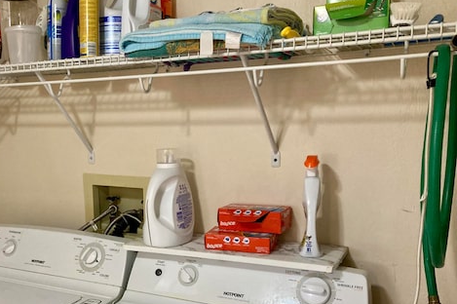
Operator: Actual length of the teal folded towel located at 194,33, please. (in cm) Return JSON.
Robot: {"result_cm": 37.3}
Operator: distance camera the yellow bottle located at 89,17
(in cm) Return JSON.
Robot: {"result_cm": 195.8}
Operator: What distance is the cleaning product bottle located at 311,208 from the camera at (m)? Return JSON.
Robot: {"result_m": 1.777}
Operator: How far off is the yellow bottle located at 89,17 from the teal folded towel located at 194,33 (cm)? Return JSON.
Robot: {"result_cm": 39.8}
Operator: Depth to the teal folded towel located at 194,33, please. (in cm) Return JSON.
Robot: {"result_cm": 169.4}
